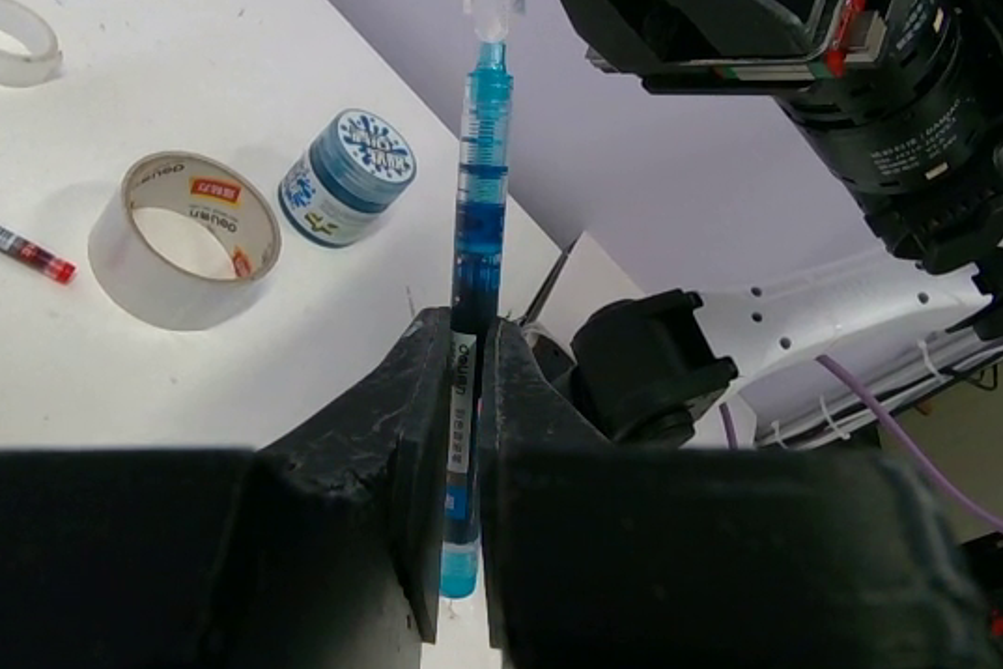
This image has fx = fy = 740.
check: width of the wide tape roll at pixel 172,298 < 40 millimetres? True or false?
false

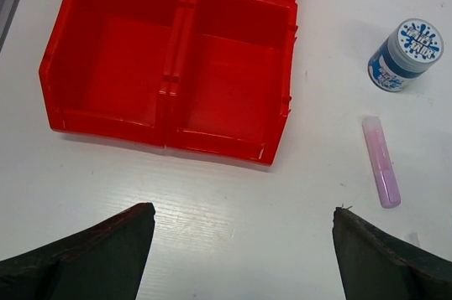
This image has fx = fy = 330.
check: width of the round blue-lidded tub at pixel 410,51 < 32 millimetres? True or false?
false

